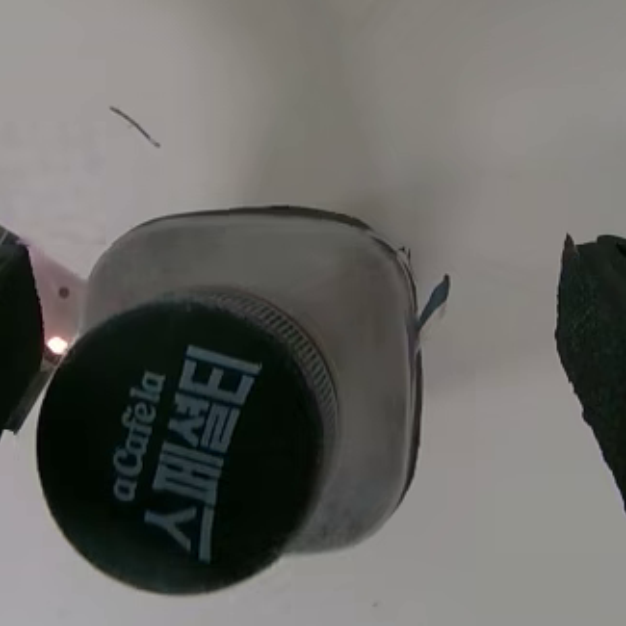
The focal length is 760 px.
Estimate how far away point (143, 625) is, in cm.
26.0
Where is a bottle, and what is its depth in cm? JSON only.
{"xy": [230, 415], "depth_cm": 9.5}
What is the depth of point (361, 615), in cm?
25.6
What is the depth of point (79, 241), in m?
0.267
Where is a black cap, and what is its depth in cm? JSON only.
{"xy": [187, 415], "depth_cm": 9.5}
